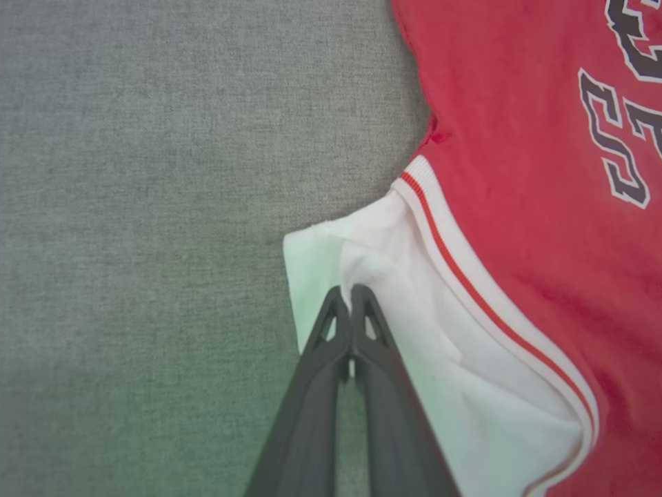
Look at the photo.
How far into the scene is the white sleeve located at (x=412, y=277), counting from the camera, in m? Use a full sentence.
The white sleeve located at (x=412, y=277) sits 0.120 metres from the camera.
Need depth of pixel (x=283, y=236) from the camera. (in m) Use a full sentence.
The range from the camera to pixel (x=283, y=236) is 0.129 metres.
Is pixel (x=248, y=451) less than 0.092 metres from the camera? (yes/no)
No
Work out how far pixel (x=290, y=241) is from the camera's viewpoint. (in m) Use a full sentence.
Along the camera's viewing axis, pixel (x=290, y=241) is 0.127 metres out.
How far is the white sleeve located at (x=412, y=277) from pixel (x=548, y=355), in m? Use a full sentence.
The distance separating the white sleeve located at (x=412, y=277) and pixel (x=548, y=355) is roughly 0.056 metres.
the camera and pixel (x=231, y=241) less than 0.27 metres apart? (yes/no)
Yes
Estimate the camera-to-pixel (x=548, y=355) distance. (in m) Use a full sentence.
Pixel (x=548, y=355) sits 0.115 metres from the camera.
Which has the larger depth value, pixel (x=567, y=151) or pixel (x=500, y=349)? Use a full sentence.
Ranking pixel (x=567, y=151) and pixel (x=500, y=349) by depth, the farther comes out as pixel (x=567, y=151).
